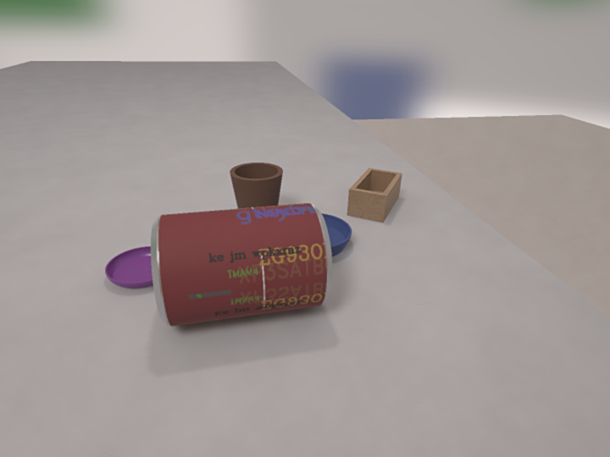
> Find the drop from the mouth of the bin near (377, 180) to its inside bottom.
~2.5 centimetres.
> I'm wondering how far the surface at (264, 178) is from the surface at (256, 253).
~14.4 centimetres.
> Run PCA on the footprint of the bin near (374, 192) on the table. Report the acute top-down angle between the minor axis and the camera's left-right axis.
~23°.
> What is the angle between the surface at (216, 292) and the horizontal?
~84°.
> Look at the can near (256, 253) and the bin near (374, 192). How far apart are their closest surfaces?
~11.6 centimetres.
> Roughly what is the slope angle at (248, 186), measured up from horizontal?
~82°.
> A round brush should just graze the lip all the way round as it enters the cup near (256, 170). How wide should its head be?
~4.3 centimetres.
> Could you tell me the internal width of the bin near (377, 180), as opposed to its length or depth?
~3.0 centimetres.
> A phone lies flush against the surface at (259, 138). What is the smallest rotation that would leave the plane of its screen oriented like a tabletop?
~0°.
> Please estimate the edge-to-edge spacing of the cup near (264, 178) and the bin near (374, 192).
~7.1 centimetres.
